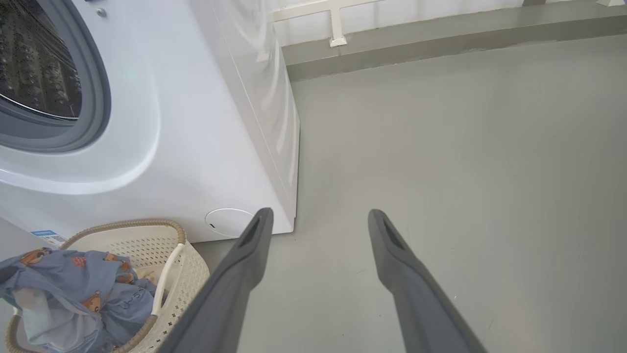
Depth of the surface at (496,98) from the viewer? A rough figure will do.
Around 671mm
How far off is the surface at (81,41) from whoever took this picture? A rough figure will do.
Around 236mm
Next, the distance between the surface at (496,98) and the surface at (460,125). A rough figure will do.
Around 168mm
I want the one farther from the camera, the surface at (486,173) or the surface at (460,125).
The surface at (460,125)
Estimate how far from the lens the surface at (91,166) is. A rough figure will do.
Around 367mm
